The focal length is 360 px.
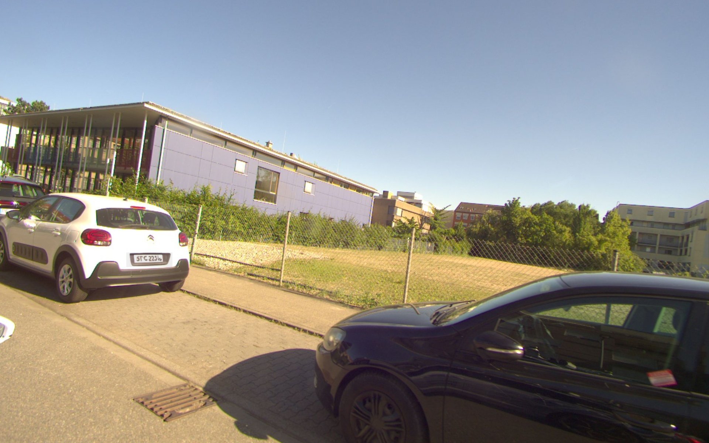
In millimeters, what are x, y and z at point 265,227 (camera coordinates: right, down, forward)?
(-4676, -204, 18867)

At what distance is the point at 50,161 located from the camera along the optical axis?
3038cm

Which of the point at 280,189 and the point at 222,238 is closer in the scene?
the point at 222,238

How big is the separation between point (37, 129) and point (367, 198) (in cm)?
3499

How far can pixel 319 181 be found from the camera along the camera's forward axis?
124 feet

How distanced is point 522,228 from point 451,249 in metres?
13.9

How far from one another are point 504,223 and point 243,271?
56107mm

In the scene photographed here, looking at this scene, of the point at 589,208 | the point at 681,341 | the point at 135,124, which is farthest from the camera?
the point at 589,208

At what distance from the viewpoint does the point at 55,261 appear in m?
5.26

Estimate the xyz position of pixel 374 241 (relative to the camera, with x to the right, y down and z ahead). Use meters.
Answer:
(1.50, 0.83, 29.31)

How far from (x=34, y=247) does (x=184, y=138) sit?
2112 cm

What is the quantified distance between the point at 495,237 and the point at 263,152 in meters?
39.8

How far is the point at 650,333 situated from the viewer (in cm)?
285

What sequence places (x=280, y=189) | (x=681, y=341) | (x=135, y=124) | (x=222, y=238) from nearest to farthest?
(x=681, y=341) < (x=222, y=238) < (x=135, y=124) < (x=280, y=189)

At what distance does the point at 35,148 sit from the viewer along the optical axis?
35630 millimetres

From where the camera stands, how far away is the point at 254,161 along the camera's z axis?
1188 inches

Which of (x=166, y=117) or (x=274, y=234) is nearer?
(x=274, y=234)

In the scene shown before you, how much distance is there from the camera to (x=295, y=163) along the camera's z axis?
3365cm

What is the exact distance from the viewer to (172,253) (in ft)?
19.1

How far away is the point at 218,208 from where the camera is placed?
16079mm

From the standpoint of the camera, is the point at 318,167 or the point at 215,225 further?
the point at 318,167

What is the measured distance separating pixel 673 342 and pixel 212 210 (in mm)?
15680

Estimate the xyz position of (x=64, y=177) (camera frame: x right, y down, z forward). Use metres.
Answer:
(-26.22, -4.67, 32.79)
